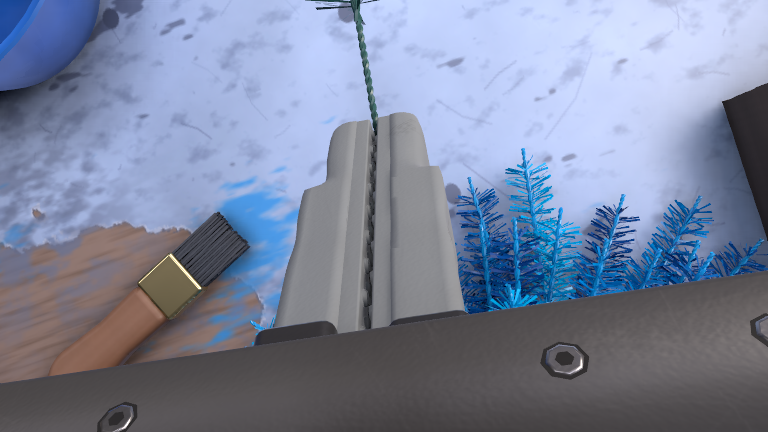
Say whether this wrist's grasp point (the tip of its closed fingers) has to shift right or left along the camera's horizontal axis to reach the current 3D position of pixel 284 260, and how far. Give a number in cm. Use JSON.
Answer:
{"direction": "left", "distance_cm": 5.1}

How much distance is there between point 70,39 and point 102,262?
0.113m

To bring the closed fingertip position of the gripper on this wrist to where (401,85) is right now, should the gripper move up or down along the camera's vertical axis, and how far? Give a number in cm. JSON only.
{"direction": "up", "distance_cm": 4.9}

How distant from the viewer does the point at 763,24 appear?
281 mm

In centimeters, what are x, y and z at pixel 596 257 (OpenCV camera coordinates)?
(9.9, 1.9, 26.3)

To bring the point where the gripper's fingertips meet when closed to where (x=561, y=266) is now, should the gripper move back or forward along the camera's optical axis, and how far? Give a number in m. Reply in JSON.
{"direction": "forward", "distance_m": 0.117}

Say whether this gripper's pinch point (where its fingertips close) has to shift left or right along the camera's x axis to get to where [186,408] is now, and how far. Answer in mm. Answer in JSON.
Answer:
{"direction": "left", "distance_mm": 22}

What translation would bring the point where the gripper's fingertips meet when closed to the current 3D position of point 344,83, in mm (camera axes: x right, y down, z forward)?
(-20, -51, 141)

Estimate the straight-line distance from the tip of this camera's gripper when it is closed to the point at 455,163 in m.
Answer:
0.141

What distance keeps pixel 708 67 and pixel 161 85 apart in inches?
10.99

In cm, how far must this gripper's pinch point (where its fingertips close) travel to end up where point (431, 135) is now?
14.1

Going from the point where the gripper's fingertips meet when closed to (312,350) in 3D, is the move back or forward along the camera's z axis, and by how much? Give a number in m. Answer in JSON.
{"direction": "back", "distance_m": 0.084}

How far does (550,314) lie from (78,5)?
0.284 m

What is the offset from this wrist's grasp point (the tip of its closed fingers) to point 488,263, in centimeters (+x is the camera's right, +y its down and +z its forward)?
(4.9, 4.0, 11.0)

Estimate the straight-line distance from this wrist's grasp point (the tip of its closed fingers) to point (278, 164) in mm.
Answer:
152

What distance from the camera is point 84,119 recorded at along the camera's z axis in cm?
30.0

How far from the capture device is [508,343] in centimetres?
6.2

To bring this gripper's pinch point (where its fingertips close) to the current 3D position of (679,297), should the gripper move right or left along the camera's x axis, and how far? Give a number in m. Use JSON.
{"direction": "right", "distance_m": 0.033}

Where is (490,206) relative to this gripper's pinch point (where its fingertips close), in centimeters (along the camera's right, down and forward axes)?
(5.1, 1.3, 11.8)

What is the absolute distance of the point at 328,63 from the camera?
29.3 centimetres
